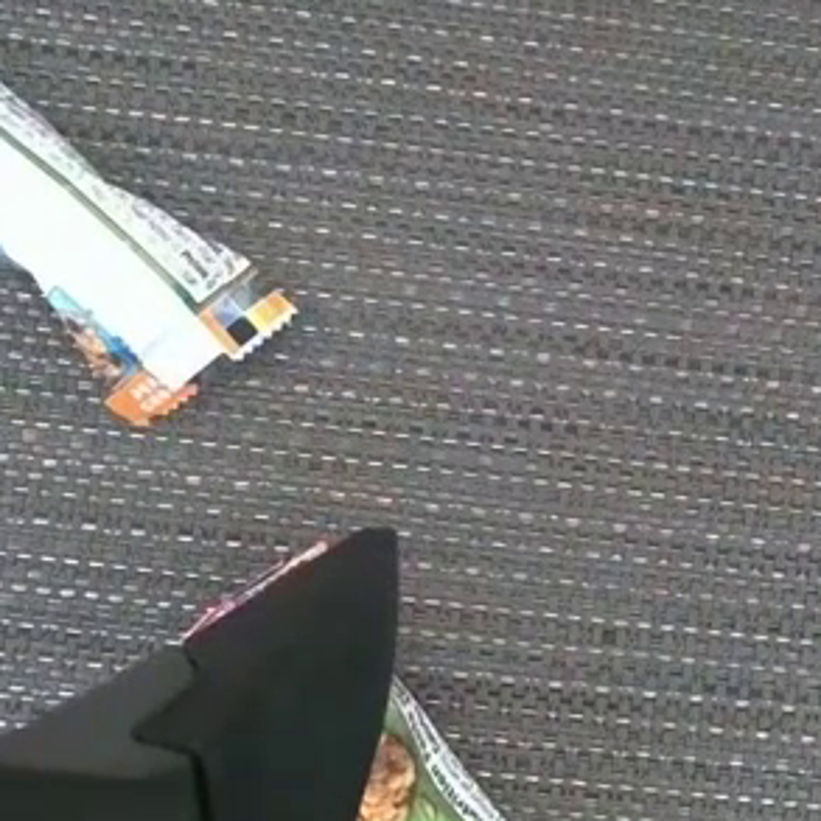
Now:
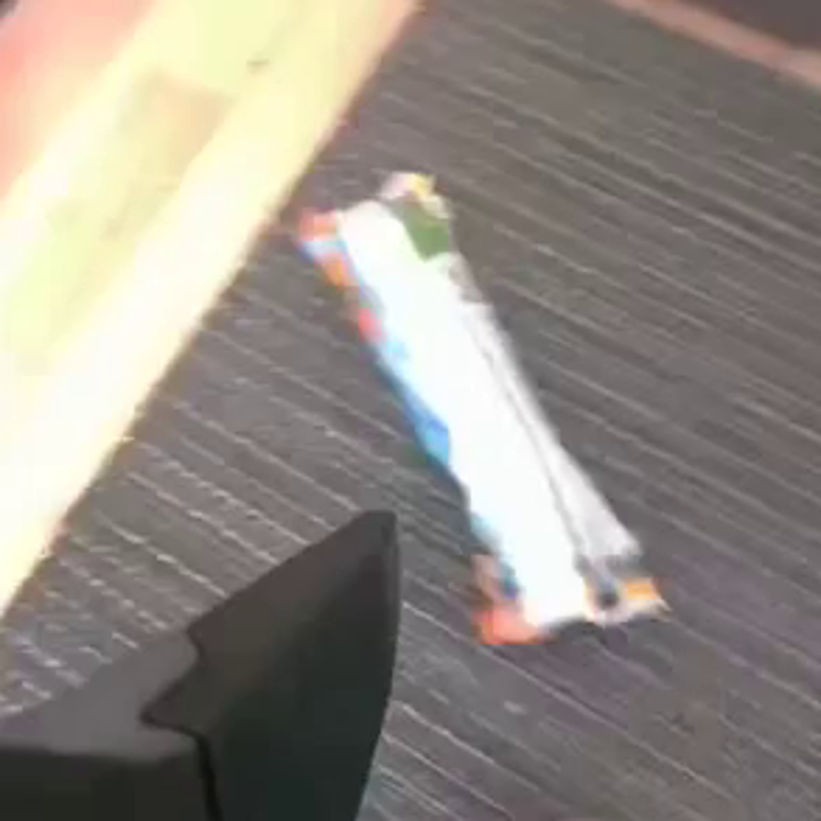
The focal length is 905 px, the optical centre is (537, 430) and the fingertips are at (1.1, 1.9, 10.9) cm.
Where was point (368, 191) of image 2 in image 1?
out of view
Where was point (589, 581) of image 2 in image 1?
[212, 322]
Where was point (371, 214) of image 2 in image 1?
out of view
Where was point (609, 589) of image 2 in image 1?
[234, 320]
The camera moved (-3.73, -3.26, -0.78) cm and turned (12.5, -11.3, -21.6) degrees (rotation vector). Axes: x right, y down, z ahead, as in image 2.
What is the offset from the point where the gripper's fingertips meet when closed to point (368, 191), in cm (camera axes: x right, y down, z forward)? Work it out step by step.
Same point in image 1: out of view, so can't triangulate
Depth ~ 25.6 cm
Right of the camera = (x - centre x) * depth / focal length = (368 - 537) * 25.6 / 905 = -4.8 cm
Down from the camera = (y - centre y) * depth / focal length = (191 - 430) * 25.6 / 905 = -6.8 cm
From the fingertips = (right, down, depth) - fingertips = (-4.8, -6.8, 25.6) - (1.1, 1.9, 10.9) = (-5.9, -8.7, 14.7) cm
Between the fingers? no
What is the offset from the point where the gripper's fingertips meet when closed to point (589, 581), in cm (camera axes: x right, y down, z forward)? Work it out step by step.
Same point in image 1: (212, 322)
Lens distortion: small
Corrected for the turn = (212, 322) rotated by (-12.5, 11.3, 21.6) degrees = (424, 443)
Parallax in x = 424 - 589 = -165 px
Pixels from centre = 424 - 537 = -113 px
Depth = (focal length * move right - pixels from centre * move ahead) / parallax = (905 * (-3.73) - (-113) * (-0.78)) / (-165) = (-3375.65 - 88.14) / (-165) = -3463.79 / (-165) = 21.0 cm
Right of the camera = (x - centre x) * depth / focal length = (589 - 537) * 21.0 / 905 = 1.2 cm
Down from the camera = (y - centre y) * depth / focal length = (581 - 430) * 21.0 / 905 = 3.5 cm
From the fingertips = (right, down, depth) - fingertips = (1.2, 3.5, 21.0) - (1.1, 1.9, 10.9) = (0.1, 1.6, 10.1) cm
Between the fingers? no
